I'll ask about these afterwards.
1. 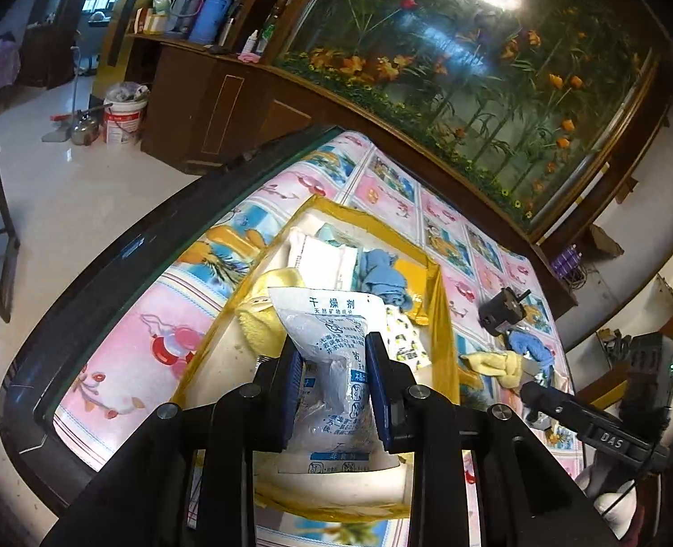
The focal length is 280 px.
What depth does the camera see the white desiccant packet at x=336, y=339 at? 10.6 centimetres.
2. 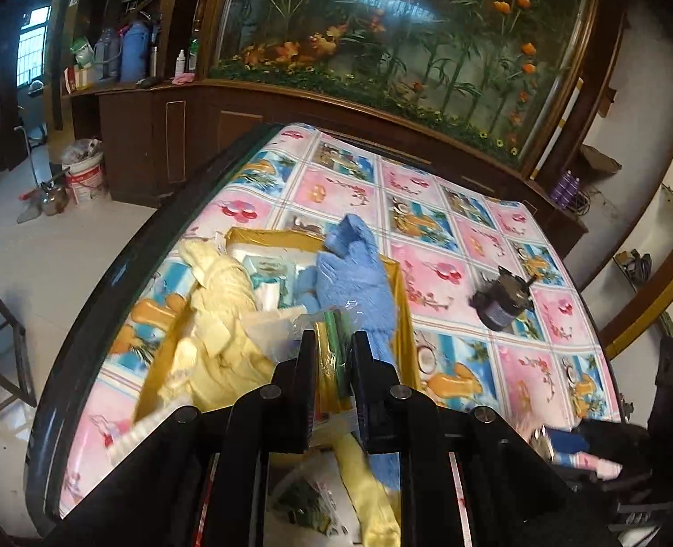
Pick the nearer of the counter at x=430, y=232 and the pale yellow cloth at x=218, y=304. The pale yellow cloth.
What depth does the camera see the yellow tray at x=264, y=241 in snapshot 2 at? 28.0 centimetres.
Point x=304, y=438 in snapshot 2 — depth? 6.7 centimetres.
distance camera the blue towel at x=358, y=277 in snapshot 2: 20.3 centimetres.
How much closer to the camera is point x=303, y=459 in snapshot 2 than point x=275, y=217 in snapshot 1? 15.4 centimetres.
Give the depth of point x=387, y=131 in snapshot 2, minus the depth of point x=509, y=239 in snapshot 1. -21.3 centimetres.
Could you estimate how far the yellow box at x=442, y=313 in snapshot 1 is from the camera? 27.7 centimetres.
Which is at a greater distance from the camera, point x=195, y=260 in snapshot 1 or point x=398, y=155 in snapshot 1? Point x=398, y=155 in snapshot 1.
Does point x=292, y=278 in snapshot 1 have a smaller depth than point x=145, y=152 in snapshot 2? Yes.
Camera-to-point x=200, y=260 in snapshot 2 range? 20.7 centimetres.
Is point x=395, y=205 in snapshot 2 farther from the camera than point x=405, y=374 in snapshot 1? Yes.
